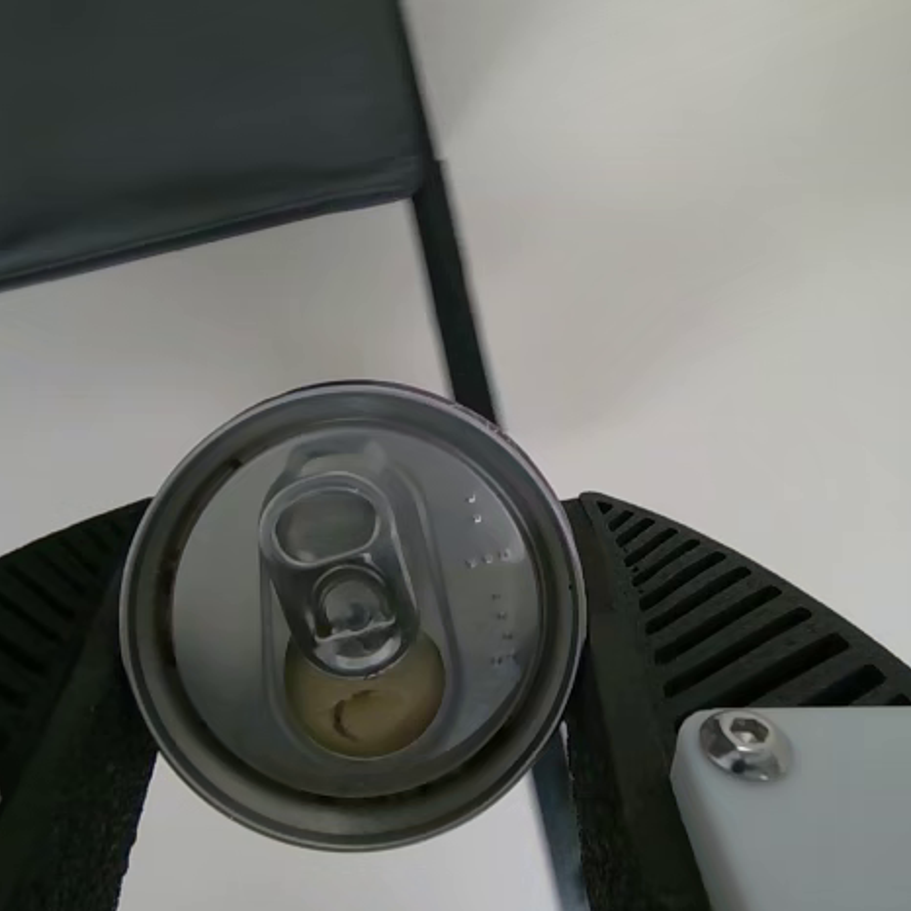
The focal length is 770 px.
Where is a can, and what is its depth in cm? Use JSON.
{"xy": [354, 614], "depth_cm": 8.6}
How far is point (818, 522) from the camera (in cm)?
30.8
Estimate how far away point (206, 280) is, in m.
0.339
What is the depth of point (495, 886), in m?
0.299
